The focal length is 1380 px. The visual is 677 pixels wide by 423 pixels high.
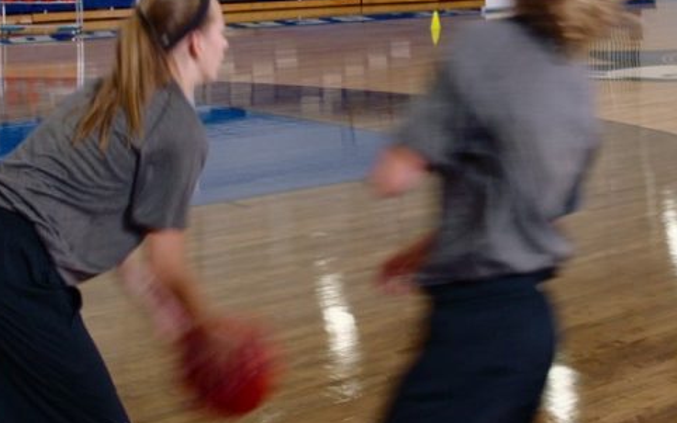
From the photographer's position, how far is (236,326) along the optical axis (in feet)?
9.54

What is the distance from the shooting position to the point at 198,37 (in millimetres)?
2879

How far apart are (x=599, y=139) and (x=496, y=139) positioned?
0.29 m

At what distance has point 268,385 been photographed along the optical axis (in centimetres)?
293

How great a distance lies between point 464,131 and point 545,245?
0.84 ft

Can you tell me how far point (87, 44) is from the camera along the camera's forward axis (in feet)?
53.7

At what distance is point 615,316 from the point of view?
18.3 feet

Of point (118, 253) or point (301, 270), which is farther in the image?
point (301, 270)

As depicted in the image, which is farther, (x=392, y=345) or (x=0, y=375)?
(x=392, y=345)

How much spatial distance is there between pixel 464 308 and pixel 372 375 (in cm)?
256

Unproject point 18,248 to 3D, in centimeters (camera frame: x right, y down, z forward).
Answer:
(-64, 7, 283)

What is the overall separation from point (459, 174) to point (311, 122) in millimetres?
8117

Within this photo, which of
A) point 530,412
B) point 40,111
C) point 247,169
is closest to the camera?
point 530,412

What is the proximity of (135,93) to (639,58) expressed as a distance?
1245cm

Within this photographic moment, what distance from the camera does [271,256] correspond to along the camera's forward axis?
663 cm

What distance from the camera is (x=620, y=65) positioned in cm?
1403

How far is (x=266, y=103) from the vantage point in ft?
37.9

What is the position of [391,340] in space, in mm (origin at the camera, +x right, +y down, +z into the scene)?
(204, 495, 5345)

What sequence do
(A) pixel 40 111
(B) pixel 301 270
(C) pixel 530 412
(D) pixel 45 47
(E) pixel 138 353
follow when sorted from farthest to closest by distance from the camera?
1. (D) pixel 45 47
2. (A) pixel 40 111
3. (B) pixel 301 270
4. (E) pixel 138 353
5. (C) pixel 530 412

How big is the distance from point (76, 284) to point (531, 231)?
1.03 m

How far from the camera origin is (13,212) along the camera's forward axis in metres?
2.85

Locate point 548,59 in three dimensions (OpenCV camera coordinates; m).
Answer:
(0.37, -0.27, 2.43)

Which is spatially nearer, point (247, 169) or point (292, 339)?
point (292, 339)
